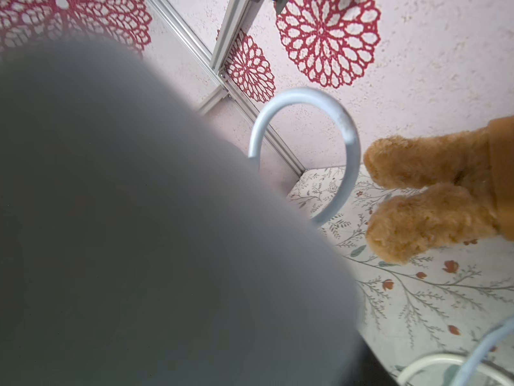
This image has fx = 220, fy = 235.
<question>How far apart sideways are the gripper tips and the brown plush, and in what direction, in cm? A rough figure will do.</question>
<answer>right by 20</answer>
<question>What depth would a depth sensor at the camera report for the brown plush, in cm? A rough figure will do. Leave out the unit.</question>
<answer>20</answer>
